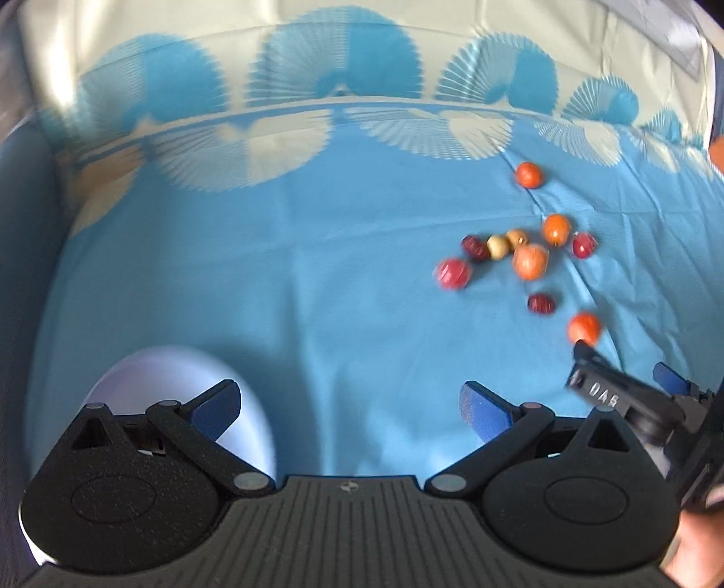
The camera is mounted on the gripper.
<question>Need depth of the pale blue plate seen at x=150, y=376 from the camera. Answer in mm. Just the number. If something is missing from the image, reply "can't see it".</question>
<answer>244</answer>
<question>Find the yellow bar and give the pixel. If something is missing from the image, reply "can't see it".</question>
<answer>can't see it</answer>
